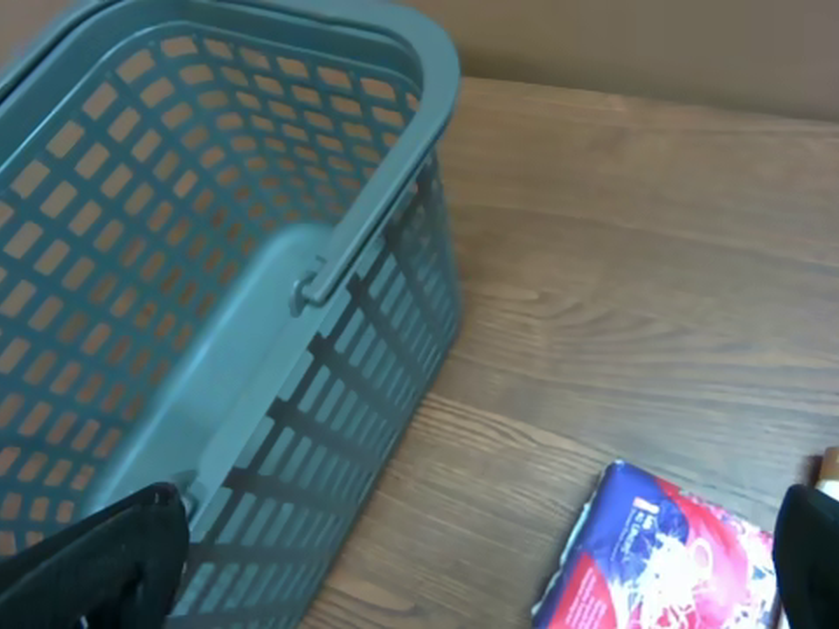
**How far must the arm move sideways so the gripper is aligned with the blue-and-red packet at x=661, y=559?**
Looks like 12.5 cm to the right.

**how far forward must the claw go to be level with the blue-and-red packet at x=661, y=559**
19.0 cm ahead.

**how far up or down should you move the gripper, in its own frame, to line up on the blue-and-red packet at x=661, y=559?**
I'd say 23.3 cm down.

